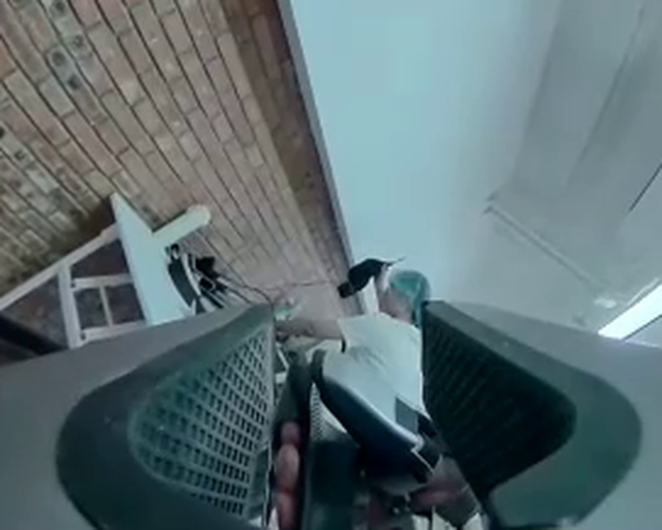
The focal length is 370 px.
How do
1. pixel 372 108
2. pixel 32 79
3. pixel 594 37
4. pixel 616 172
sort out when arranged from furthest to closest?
1. pixel 616 172
2. pixel 594 37
3. pixel 372 108
4. pixel 32 79

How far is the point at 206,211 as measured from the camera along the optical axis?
123.9 cm

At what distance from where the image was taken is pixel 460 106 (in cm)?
154.9

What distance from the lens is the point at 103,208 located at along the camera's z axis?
3.408 feet

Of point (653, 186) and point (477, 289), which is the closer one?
point (653, 186)

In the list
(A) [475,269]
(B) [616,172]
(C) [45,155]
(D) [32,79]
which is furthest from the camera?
(A) [475,269]

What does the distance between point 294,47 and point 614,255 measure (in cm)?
281.8

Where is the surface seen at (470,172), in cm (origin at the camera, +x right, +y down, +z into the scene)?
(87.5, -54.3, 217.3)

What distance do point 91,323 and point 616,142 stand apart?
267.4cm

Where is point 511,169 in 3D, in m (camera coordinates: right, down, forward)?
(1.458, -0.691, 2.714)

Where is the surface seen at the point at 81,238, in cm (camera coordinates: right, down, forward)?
(-77.5, -3.6, 106.9)

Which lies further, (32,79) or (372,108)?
(372,108)

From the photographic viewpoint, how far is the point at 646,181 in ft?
6.06

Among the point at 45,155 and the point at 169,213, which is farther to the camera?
the point at 169,213

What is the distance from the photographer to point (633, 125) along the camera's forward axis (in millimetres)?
1661

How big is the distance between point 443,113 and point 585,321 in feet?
8.40

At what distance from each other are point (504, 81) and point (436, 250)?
4.701 feet

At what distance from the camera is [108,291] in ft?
3.20

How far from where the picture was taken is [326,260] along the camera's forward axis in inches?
83.11

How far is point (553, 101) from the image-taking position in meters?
2.01

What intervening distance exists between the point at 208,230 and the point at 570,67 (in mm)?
2162

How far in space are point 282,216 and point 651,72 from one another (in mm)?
2020

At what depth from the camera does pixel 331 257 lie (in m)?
2.13
